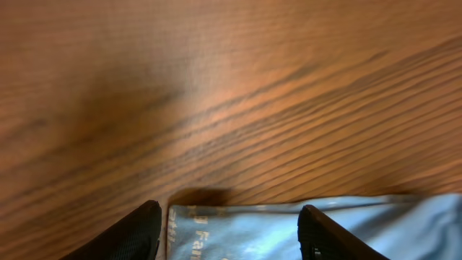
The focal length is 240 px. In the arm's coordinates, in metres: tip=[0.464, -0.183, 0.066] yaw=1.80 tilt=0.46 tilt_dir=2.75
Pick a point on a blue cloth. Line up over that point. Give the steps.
Blue cloth: at (408, 226)
Going straight down, the gripper lands at: (202, 169)
Gap right in the picture ≈ 0.193 m
Gap up in the picture ≈ -0.065 m
Picture right, in the arm's axes = (cos(yaw), sin(yaw)) = (cos(1.80), sin(1.80)) = (-0.227, 0.974)
Picture up, in the arm's axes = (-sin(yaw), cos(yaw)) = (-0.974, -0.227)
Move = gap right * picture right + gap up * picture up = 0.193 * (-0.227, 0.974) + (-0.065) * (-0.974, -0.227) = (0.019, 0.203) m
Target = tip + move = (0.464, -0.183) + (0.019, 0.203) = (0.483, 0.020) m
Length of the move = sqrt(0.019^2 + 0.203^2) = 0.204 m
Lined up to begin with (within 0.02 m)? 0.204 >= 0.02, so no
